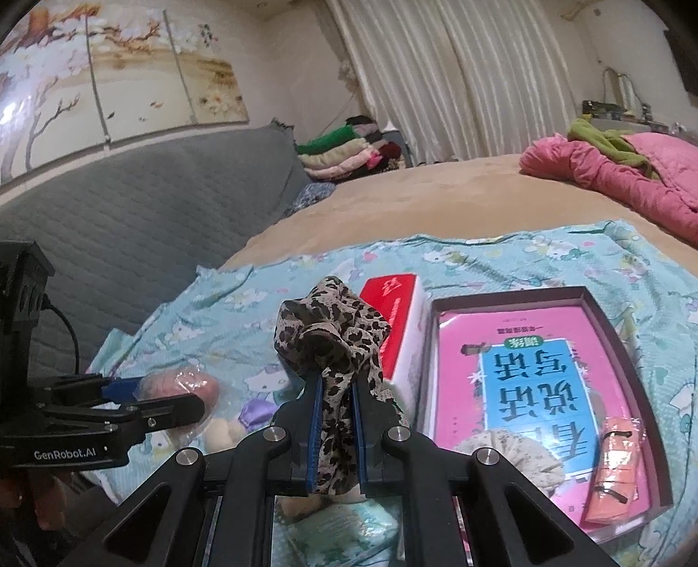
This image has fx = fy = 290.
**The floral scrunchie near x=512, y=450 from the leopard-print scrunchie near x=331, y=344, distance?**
18 cm

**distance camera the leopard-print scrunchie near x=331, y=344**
11 cm

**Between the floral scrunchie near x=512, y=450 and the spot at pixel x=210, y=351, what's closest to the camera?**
the floral scrunchie near x=512, y=450

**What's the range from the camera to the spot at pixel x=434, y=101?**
225 cm

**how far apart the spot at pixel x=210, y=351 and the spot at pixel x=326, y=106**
277 cm

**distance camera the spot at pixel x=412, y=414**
23 cm

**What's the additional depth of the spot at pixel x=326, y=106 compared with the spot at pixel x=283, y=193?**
94 cm

